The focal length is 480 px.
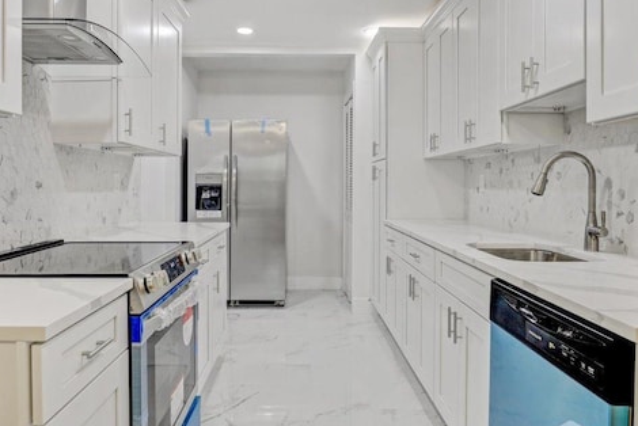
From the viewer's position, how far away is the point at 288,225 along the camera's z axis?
5373 mm

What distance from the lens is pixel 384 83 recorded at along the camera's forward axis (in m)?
3.79

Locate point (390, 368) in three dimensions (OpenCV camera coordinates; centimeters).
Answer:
(46, 100, 318)

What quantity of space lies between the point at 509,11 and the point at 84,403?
2.32 meters

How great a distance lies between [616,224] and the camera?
200 centimetres

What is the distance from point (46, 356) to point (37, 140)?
1.44 meters

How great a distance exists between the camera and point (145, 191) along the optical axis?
147 inches

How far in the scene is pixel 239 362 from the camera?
3223 mm

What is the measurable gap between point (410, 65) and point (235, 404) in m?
2.75

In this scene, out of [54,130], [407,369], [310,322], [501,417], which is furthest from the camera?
[310,322]

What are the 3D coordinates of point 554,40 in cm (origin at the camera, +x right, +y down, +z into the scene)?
(93, -68, 188)

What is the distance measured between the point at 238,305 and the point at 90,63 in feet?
10.2

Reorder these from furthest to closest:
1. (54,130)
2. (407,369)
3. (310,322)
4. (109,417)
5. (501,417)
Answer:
(310,322), (407,369), (54,130), (501,417), (109,417)

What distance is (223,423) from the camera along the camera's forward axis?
2437 mm

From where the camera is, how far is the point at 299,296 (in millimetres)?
5150

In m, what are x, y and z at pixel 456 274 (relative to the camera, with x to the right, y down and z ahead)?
(0.58, 0.26, 2.07)

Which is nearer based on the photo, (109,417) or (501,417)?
(109,417)

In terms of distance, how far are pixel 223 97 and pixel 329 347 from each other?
309cm

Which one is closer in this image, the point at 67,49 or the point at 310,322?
the point at 67,49

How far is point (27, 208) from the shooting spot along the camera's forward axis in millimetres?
2017

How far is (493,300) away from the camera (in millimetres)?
1640

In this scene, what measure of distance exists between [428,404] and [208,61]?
3775 millimetres

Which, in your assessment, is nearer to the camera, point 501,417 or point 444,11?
point 501,417
